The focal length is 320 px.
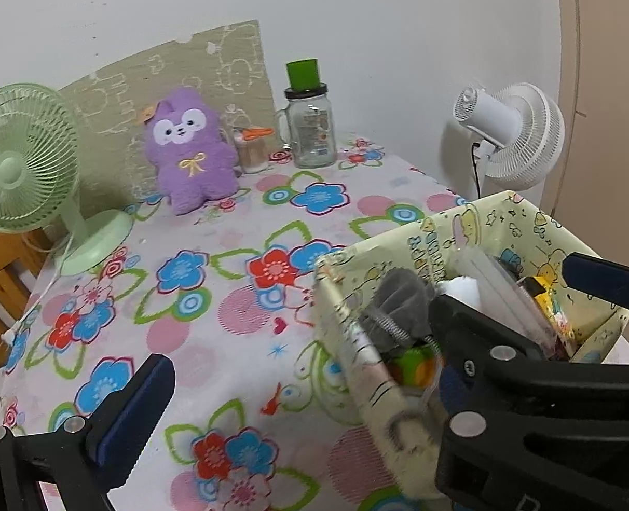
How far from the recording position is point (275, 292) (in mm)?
329

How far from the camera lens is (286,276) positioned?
345mm

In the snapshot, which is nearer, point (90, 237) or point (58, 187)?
point (58, 187)

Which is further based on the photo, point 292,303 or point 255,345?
point 292,303

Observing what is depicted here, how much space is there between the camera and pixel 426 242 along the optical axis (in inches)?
9.00

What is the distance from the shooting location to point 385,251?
0.22 metres

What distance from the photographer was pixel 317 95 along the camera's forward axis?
46.9cm

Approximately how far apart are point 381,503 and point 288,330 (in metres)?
0.17

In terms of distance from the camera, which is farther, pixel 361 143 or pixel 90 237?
pixel 361 143

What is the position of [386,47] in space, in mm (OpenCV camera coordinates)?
(165, -466, 595)

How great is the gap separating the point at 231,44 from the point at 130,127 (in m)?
0.24

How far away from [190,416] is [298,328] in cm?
12.7

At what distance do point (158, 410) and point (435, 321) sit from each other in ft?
0.34

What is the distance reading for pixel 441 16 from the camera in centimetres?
58.1

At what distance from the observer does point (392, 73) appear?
2.091 ft

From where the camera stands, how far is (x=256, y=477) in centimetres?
18.7

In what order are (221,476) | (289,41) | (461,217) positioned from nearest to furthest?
(221,476) → (461,217) → (289,41)

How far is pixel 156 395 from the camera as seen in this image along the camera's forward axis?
3.49 inches

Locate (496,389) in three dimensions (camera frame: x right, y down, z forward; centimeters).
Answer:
(4.5, 3.2, 6.4)

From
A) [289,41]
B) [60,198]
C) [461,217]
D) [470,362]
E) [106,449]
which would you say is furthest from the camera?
[289,41]

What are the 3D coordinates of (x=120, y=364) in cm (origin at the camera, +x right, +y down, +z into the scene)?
(-20.2, 11.3, 27.5)

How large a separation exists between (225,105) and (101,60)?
267mm

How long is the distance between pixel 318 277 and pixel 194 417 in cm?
16.2
